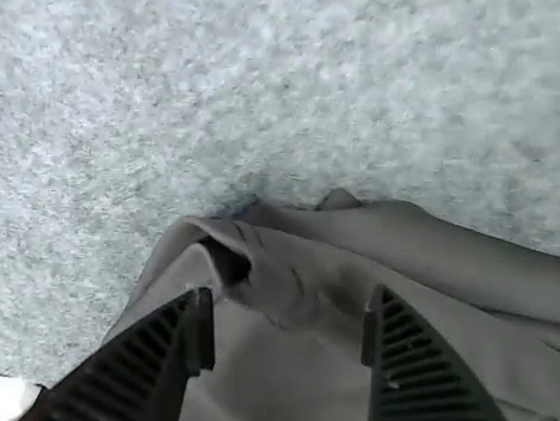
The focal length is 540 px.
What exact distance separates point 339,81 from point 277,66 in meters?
0.018

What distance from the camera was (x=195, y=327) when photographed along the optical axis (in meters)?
0.120

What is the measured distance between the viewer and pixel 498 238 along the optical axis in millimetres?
177

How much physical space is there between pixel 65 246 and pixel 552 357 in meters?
0.172

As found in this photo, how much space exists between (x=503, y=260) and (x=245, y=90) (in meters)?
0.096

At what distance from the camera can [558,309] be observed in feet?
0.592

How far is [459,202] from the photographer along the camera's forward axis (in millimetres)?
175

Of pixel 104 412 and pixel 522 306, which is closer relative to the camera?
pixel 104 412

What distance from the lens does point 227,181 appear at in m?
0.173

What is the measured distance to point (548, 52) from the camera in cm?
15.0

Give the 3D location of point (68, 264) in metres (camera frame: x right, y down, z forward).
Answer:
(-0.078, 0.020, 0.196)

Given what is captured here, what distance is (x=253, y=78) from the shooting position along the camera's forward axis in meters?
0.155

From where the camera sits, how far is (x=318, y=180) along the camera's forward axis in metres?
0.173

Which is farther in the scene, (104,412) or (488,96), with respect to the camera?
(488,96)

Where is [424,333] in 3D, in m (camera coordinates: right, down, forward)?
(0.029, 0.025, 0.112)

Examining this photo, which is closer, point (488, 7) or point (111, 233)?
point (488, 7)

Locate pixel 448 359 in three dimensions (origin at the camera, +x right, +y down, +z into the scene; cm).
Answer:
(3.1, 2.8, 10.4)

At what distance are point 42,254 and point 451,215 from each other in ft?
0.469

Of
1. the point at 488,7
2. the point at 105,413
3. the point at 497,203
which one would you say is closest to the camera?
the point at 105,413

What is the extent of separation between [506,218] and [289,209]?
2.67 inches

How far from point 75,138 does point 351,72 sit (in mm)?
86

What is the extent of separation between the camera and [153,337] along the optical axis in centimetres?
10.9

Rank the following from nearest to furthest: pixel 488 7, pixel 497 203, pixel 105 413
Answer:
pixel 105 413
pixel 488 7
pixel 497 203
